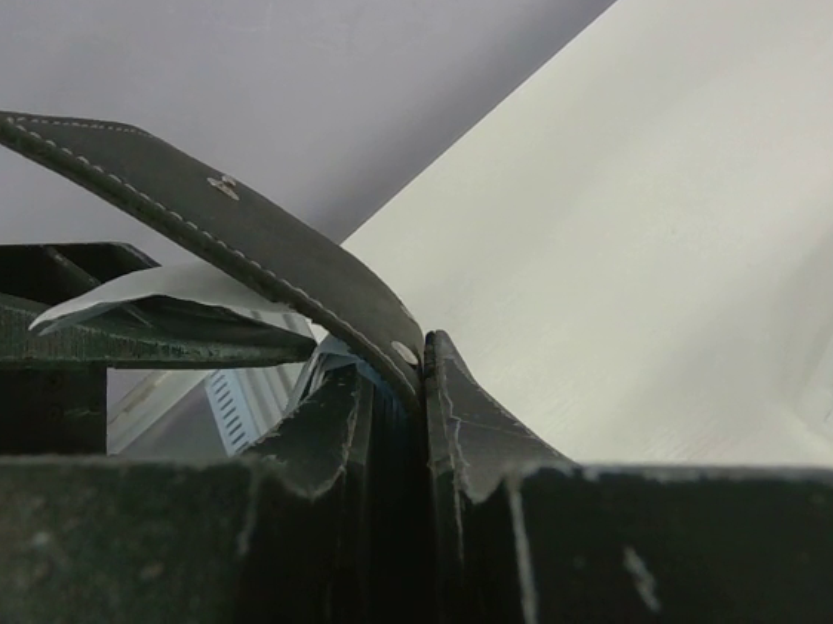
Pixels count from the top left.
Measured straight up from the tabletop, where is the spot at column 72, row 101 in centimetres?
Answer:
26.0 cm
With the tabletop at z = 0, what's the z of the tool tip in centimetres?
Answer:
32.9 cm
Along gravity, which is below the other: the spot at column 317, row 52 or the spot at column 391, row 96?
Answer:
the spot at column 391, row 96
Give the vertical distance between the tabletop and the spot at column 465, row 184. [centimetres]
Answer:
0.0 cm
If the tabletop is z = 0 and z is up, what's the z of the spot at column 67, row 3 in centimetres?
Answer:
30.9 cm
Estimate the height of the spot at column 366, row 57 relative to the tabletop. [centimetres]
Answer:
11.2 cm
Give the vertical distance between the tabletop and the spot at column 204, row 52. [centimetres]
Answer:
21.6 cm
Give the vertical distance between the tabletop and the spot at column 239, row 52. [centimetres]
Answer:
19.7 cm
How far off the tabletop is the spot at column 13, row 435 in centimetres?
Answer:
35.0 cm
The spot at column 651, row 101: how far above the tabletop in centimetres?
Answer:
0.0 cm
